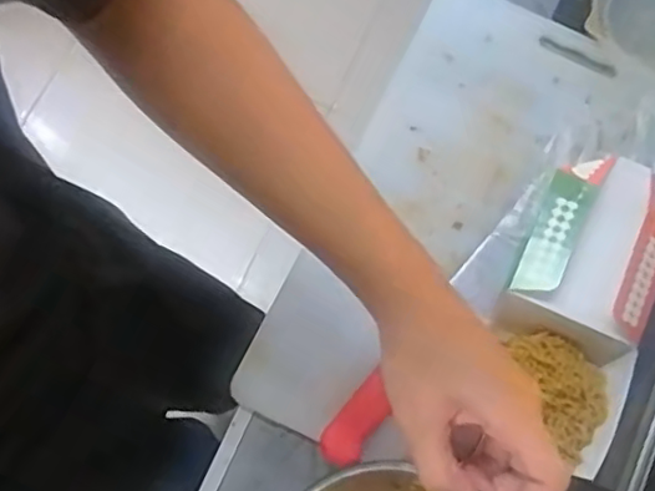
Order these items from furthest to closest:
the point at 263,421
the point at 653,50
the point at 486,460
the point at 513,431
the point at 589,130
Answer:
the point at 653,50
the point at 589,130
the point at 263,421
the point at 486,460
the point at 513,431

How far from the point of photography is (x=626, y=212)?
55.4cm

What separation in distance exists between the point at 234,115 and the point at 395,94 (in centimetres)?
28.5

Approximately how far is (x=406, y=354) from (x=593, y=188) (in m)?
0.28

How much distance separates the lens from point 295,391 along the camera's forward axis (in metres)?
0.56

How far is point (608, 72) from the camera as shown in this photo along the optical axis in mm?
660

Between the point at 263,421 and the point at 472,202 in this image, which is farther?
the point at 472,202

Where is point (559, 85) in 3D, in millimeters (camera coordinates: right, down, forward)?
(209, -141, 649)

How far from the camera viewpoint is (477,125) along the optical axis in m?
0.64

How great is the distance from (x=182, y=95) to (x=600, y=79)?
16.40 inches

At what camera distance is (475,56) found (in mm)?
667

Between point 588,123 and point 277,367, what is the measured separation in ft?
1.12

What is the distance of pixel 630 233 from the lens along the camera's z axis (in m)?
0.55

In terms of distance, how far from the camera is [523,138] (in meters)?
0.63

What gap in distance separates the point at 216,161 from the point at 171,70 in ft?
0.17

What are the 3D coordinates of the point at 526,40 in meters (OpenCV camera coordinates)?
(0.185, -0.186, 0.675)

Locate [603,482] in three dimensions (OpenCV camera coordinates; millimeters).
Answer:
(208, 178, 504)

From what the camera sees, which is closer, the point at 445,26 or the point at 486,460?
the point at 486,460

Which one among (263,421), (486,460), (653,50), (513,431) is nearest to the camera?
(513,431)

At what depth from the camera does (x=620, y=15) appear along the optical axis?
70.3 centimetres

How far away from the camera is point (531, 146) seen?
24.88 inches

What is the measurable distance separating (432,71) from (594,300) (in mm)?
258
